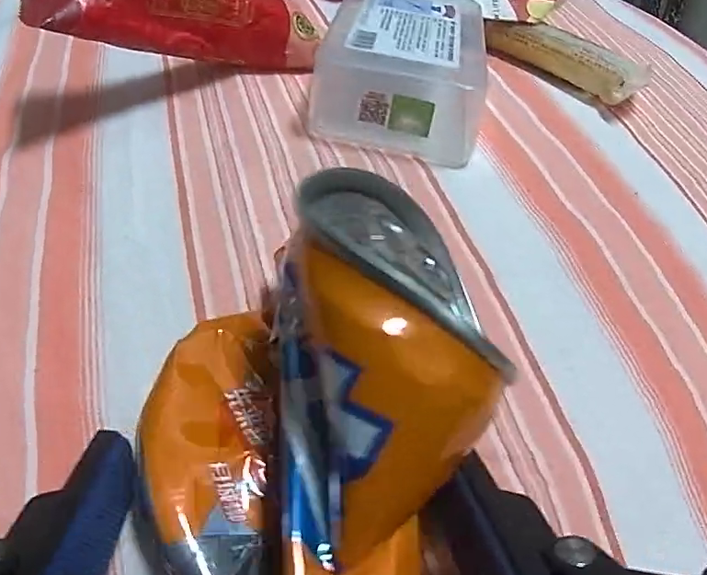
Operator: What depth does the camera see the long red wrapper at pixel <169, 21> at?
Robot: roughly 7.0 inches
Operator: please estimate depth for the beige snack wrapper at pixel <564, 58>
Robot: roughly 9.0 inches
Operator: Find the depth of the crushed orange drink can at pixel <335, 435>.
Robot: roughly 3.2 inches
Operator: depth from camera for the surface at <183, 470>
Robot: roughly 3.7 inches
Operator: Any idea how far the crushed orange drink can at pixel <335, 435> is from the surface at <196, 422>?
Robot: roughly 1.3 inches
